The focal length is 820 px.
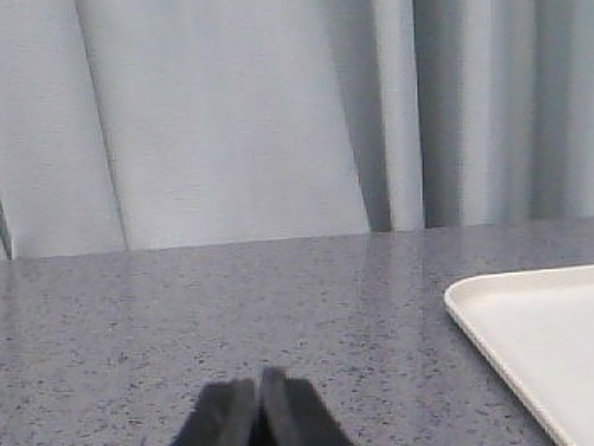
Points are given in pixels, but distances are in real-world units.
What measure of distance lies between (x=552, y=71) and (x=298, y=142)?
0.648 ft

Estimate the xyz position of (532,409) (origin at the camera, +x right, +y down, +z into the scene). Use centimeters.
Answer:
(9.2, 7.3, 32.8)

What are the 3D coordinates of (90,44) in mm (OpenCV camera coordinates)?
(-145, -125, 577)

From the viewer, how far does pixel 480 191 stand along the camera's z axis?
0.63m

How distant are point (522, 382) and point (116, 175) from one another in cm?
35.7

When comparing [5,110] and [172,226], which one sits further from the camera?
[172,226]

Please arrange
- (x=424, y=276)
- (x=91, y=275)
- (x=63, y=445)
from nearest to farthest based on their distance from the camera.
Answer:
(x=63, y=445)
(x=424, y=276)
(x=91, y=275)

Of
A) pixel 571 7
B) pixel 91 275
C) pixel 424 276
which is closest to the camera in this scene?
pixel 424 276

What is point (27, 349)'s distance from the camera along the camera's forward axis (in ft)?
1.45

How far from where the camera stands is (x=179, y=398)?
37.6 cm

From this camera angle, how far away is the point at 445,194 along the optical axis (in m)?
0.64

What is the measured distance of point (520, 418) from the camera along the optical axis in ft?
1.13

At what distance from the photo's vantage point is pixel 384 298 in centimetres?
48.8

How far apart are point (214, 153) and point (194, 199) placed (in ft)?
0.12

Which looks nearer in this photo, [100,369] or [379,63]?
[100,369]

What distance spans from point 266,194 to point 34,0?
0.689 ft

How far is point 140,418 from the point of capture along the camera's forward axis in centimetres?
35.8

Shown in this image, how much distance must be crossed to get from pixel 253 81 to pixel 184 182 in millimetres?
89

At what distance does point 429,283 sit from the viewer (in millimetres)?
510

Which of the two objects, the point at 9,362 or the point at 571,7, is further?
the point at 571,7

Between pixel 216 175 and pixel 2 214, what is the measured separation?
0.16m

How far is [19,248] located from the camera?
1.993 ft

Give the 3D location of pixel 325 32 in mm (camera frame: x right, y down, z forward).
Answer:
(20, -134, 587)
